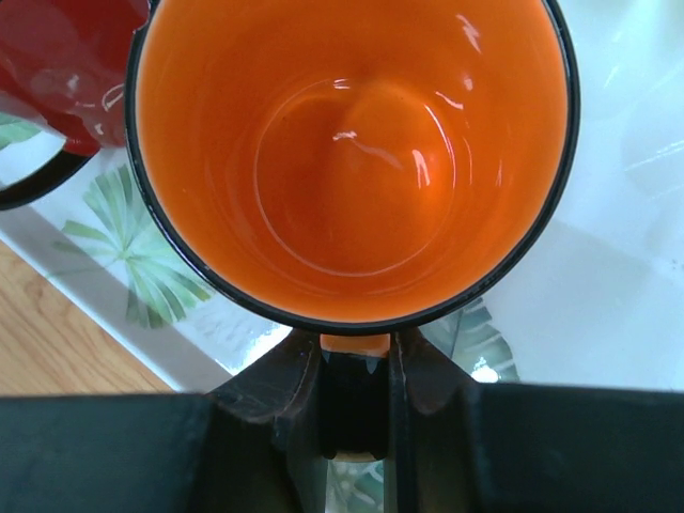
Of the two, the surface at (590, 86) and the surface at (39, 384), which one is farther back?
surface at (39, 384)

How far away does the surface at (65, 166) sit from the point where this was shot? (in cm) A rough figure will do. Leave out the unit.
17

Distance of the surface at (109, 139) from the lens? (in cm) A rough figure will do. Leave out the unit.
18

distance from the surface at (522, 33) to the surface at (65, 166)? (in cm) A rough figure will do. Leave out the unit.
16

